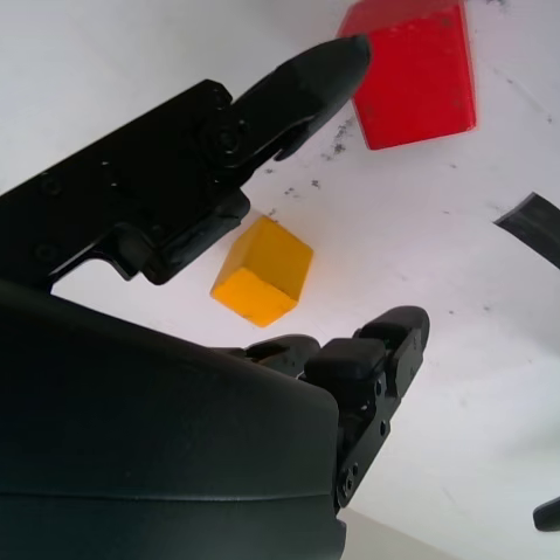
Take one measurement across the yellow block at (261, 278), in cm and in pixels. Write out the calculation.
Real size ≈ 6.6 cm
Opposite edges: (239, 313), (291, 234)
Apparent size = √((291 - 239)² + (313 - 234)²) = 95 px
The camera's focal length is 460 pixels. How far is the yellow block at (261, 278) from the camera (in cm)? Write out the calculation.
Depth = focal length · real size / apparent size = 460 · 6.6 / 95 = 32.0 cm
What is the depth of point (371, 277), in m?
0.334
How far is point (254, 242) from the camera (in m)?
0.304
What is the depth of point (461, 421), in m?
0.438
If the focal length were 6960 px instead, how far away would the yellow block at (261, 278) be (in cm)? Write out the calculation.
Depth = focal length · real size / apparent size = 6960 · 6.6 / 95 = 483.5 cm
